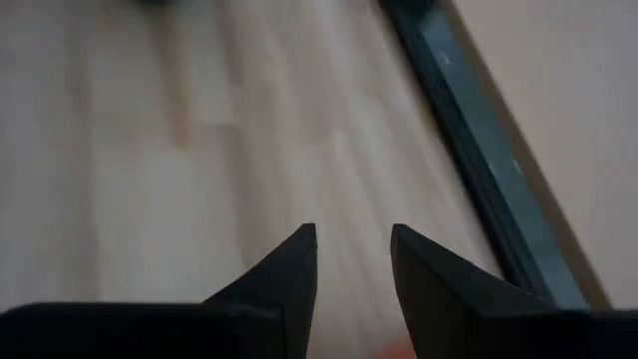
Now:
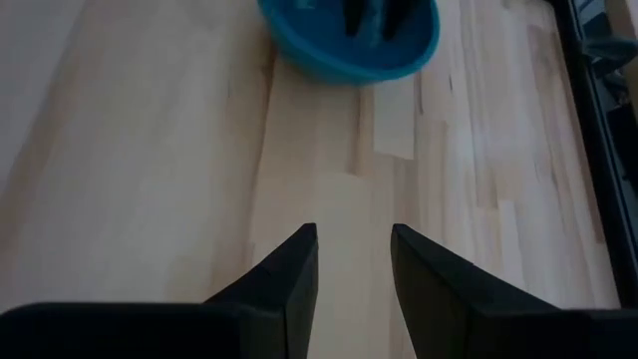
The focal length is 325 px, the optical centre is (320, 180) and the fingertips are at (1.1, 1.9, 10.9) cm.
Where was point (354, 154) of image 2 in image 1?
[177, 122]
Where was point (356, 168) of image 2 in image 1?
[183, 139]
